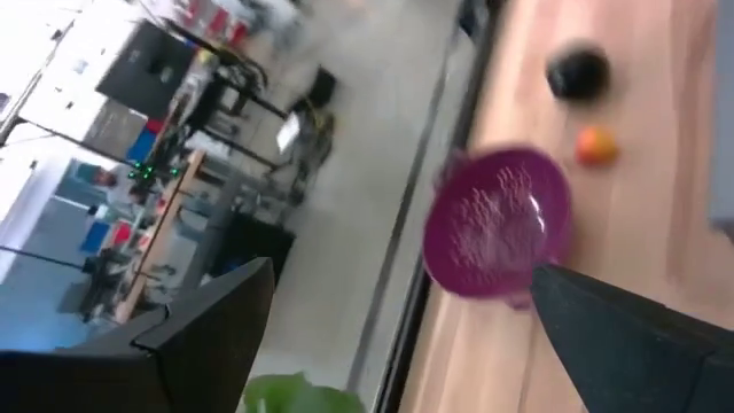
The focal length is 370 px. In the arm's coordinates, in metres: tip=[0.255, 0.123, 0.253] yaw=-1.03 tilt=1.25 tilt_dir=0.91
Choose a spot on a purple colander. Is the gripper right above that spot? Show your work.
Purple colander: at (499, 224)
Going straight down, the gripper lands: below the picture
Error right in the picture ~ -0.061 m
Error up in the picture ~ 0.182 m
Picture right, in the arm's axes = (cos(yaw), sin(yaw)) = (cos(-1.03), sin(-1.03)) = (0.515, -0.857)
Picture up, in the arm's axes = (-sin(yaw), cos(yaw)) = (0.857, 0.515)
Move = error right * picture right + error up * picture up = -0.061 * (0.515, -0.857) + 0.182 * (0.857, 0.515) = (0.125, 0.146) m
New position = tip + move = (0.255, 0.123) + (0.125, 0.146) = (0.380, 0.269) m
Length of the move = sqrt(0.125**2 + 0.146**2) = 0.192 m
Lined up (within 0.02 m)? 0.192 >= 0.02, so no
